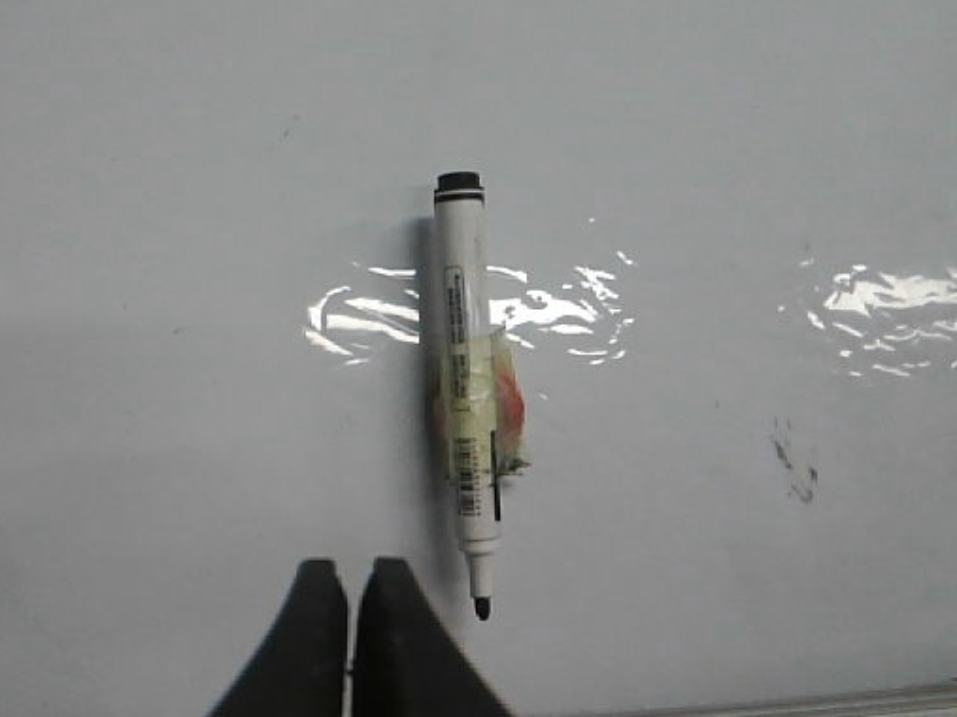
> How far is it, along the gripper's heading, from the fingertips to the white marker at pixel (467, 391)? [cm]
15.9
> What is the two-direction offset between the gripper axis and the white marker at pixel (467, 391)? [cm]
right 3.6, down 3.4
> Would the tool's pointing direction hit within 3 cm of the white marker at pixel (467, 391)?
No
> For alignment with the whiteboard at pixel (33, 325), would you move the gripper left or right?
left
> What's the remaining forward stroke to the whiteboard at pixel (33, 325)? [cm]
17.5
